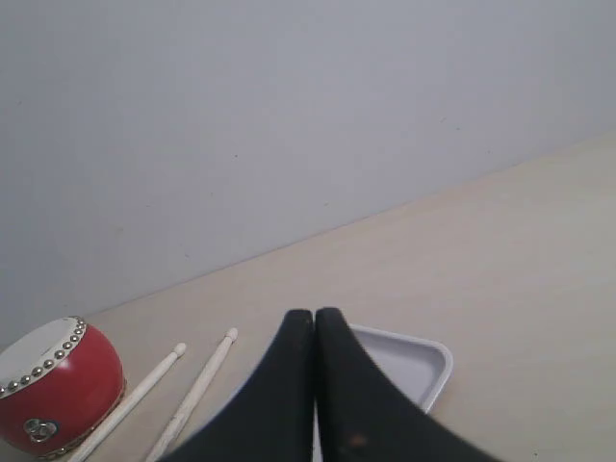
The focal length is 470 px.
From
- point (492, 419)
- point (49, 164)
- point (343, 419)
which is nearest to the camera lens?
point (343, 419)

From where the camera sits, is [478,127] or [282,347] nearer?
[282,347]

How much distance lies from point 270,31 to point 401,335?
1.282ft

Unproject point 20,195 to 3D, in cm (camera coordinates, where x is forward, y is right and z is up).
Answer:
(72.7, -43.4, 2.4)

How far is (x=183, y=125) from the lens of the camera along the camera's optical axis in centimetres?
65.6

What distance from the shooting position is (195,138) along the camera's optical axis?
2.176ft

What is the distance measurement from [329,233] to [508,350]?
364mm

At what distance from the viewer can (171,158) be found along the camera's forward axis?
68.1cm

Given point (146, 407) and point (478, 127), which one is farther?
point (478, 127)

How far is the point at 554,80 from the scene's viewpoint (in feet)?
1.960

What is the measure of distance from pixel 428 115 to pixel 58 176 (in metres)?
0.540

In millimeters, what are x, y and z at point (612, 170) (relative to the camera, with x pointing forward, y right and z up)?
(558, 357, 47)

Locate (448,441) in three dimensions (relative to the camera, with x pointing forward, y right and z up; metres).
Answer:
(0.064, 0.019, -0.031)

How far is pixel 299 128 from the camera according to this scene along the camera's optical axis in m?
0.646

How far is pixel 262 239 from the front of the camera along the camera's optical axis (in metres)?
0.736

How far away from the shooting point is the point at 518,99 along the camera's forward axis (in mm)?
611

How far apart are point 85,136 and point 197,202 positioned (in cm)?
18.0

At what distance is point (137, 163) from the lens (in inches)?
27.11

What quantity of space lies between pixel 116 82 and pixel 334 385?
0.641m

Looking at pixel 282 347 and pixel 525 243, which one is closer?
pixel 282 347

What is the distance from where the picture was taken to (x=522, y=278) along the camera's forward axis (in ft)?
1.504

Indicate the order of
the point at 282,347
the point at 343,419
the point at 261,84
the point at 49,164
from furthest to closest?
the point at 49,164, the point at 261,84, the point at 282,347, the point at 343,419

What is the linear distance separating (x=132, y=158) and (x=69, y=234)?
18.1 cm
